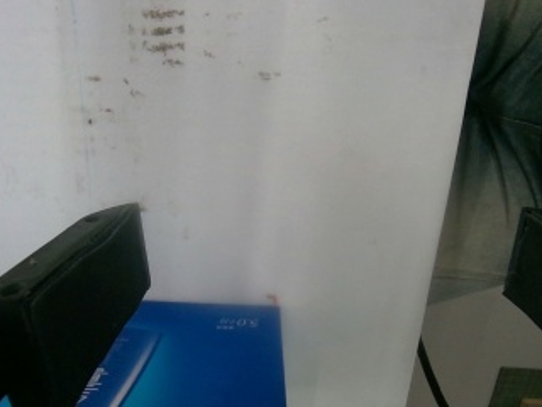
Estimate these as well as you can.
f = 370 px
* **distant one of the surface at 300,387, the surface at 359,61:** the surface at 300,387
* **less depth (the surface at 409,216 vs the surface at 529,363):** the surface at 409,216
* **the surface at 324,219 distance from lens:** 311 millimetres
